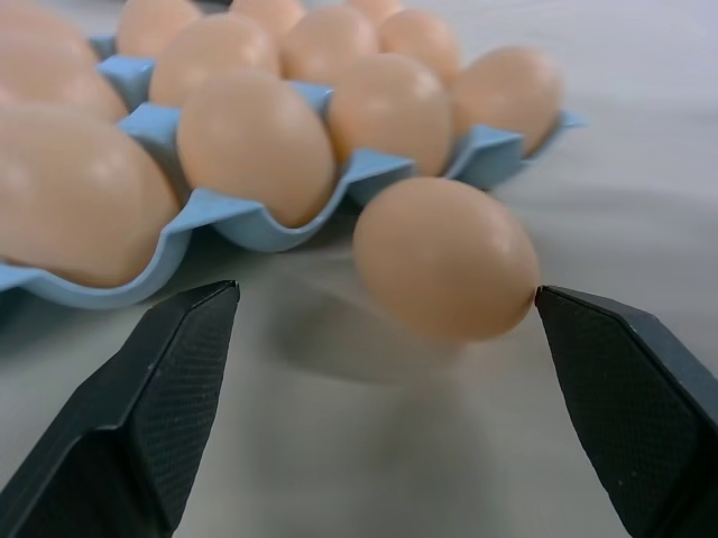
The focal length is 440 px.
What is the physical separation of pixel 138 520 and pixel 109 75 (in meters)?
0.148

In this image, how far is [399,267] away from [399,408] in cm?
3.5

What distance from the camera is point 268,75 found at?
0.126 metres

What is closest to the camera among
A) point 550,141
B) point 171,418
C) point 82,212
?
point 171,418

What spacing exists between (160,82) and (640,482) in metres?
0.169

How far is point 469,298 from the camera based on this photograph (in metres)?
0.101

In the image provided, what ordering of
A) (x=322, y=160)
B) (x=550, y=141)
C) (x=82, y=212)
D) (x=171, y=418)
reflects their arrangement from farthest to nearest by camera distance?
(x=550, y=141), (x=322, y=160), (x=82, y=212), (x=171, y=418)

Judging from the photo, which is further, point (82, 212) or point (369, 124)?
point (369, 124)

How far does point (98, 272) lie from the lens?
106 millimetres

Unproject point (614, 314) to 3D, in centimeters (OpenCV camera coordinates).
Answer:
(4.4, 0.7, 7.5)

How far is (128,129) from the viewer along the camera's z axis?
0.396 feet

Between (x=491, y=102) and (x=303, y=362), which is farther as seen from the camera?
(x=491, y=102)

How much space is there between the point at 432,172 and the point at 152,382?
0.110 meters

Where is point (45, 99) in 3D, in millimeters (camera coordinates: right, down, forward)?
(-92, -51, 130)

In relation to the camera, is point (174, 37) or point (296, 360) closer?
point (296, 360)

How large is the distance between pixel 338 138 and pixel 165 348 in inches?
3.78

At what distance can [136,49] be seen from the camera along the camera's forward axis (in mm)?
175

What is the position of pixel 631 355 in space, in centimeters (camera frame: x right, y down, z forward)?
(4.3, 1.3, 6.9)

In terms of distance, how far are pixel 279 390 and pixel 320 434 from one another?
1.5 cm

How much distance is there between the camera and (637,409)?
2.62 inches

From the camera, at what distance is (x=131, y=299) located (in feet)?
0.380

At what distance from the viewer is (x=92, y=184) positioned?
9.7 centimetres

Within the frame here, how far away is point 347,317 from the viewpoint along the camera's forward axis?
128mm
